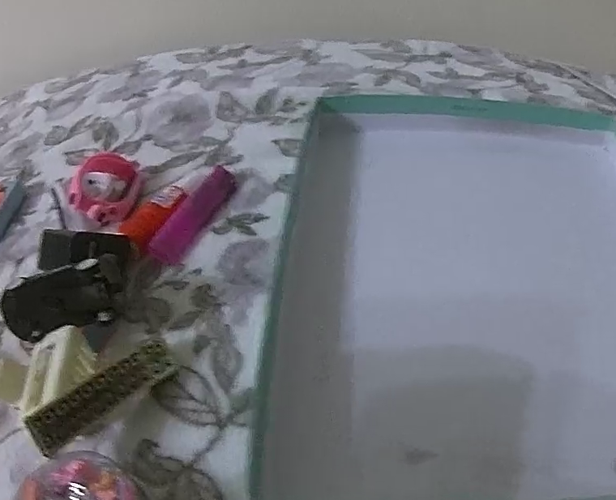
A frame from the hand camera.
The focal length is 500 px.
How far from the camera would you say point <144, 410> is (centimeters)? 22.8 cm
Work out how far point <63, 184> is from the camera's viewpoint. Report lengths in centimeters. 39.7 cm
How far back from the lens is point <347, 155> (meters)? 0.350 m
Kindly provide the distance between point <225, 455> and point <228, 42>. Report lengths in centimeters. 50.8 cm
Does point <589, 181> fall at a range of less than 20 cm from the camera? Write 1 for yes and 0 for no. 0
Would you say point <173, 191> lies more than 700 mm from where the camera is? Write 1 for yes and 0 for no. 0
